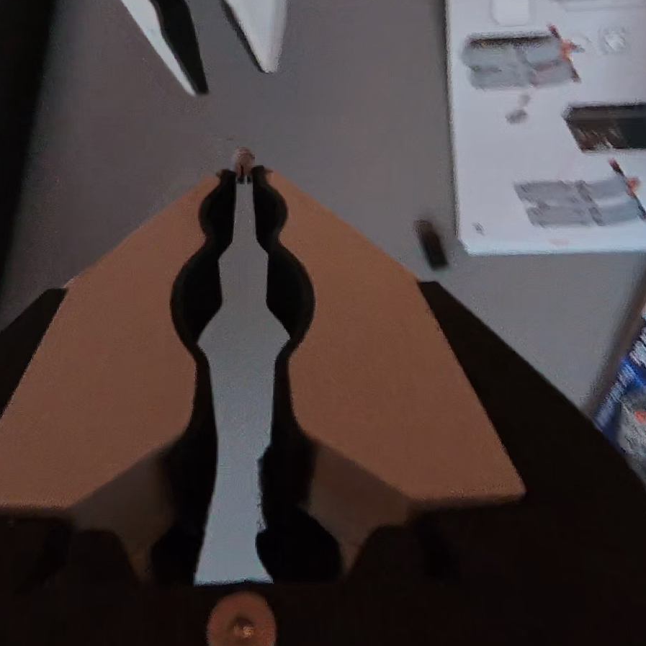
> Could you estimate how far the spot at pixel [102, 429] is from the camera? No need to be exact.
~7 cm.
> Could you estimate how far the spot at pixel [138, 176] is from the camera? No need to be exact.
~27 cm.
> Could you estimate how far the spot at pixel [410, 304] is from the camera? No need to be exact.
~10 cm.
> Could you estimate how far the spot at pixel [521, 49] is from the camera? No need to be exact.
~28 cm.
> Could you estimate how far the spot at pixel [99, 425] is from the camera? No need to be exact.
~7 cm.
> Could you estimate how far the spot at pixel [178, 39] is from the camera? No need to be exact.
~16 cm.
